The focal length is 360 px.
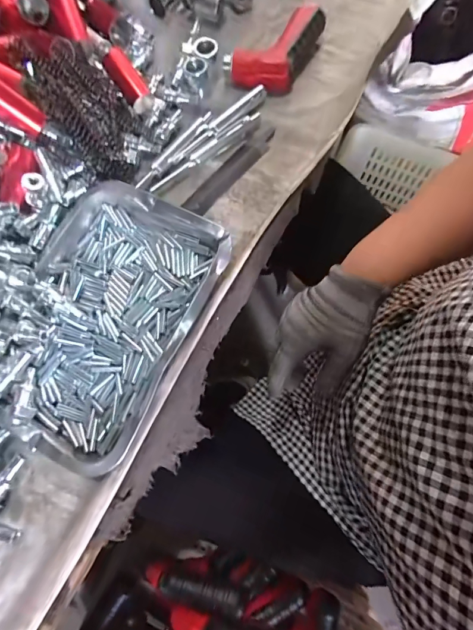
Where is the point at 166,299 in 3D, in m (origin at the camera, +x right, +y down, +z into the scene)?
(-0.070, -0.015, 0.360)

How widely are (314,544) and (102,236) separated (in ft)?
1.427

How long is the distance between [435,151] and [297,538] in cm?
81.3

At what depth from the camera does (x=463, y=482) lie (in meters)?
0.196

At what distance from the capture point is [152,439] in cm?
33.3

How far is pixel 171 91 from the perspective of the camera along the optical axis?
17.22 inches

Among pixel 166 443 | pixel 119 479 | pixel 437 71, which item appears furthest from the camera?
pixel 437 71

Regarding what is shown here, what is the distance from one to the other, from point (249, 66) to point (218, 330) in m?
0.320

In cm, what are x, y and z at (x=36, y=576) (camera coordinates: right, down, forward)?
(-16.6, 21.8, 29.5)

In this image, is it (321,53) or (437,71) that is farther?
(437,71)

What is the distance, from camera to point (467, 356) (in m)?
0.189

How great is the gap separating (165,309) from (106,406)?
0.350 ft

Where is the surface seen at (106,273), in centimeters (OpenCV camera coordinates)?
(-13.6, -4.4, 37.4)

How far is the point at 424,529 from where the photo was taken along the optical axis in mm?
211

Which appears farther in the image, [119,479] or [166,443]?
[166,443]

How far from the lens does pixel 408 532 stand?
0.218 meters

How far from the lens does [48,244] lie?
37.0cm

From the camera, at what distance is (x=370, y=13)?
482mm

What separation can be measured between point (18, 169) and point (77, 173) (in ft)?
0.201

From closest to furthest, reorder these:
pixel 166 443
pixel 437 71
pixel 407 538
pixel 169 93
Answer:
pixel 407 538, pixel 166 443, pixel 169 93, pixel 437 71

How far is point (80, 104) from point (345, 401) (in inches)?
16.79

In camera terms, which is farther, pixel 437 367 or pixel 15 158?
pixel 15 158

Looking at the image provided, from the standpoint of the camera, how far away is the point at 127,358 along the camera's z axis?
344 millimetres
